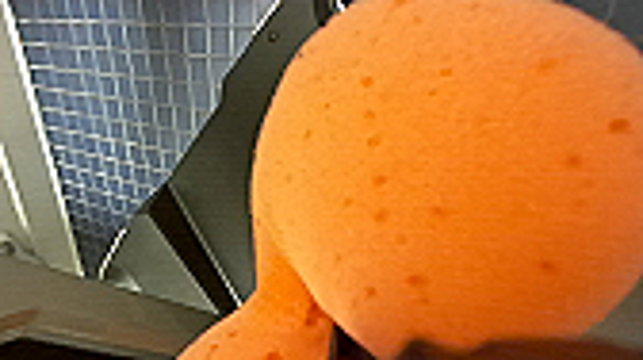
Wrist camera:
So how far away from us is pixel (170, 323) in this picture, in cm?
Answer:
24.0
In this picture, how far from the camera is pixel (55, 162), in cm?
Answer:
94.6
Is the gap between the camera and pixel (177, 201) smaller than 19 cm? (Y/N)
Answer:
N
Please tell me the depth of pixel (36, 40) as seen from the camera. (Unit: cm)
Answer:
79.8
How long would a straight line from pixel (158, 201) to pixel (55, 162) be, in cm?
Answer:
73.4
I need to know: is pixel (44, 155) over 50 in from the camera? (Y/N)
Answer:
N
